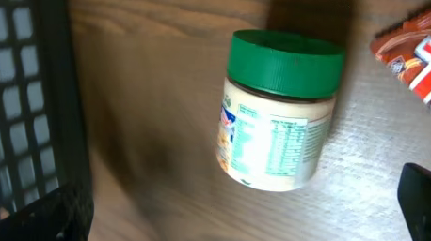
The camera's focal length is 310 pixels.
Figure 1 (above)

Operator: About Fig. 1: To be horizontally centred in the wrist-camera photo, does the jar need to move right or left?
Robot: left
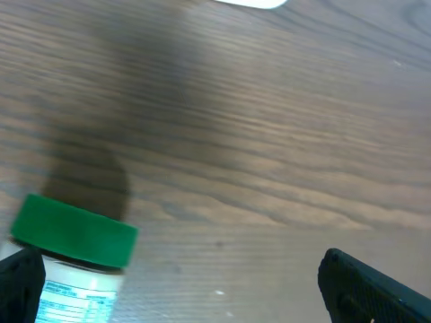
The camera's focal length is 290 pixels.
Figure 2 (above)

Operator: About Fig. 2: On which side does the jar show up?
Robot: left
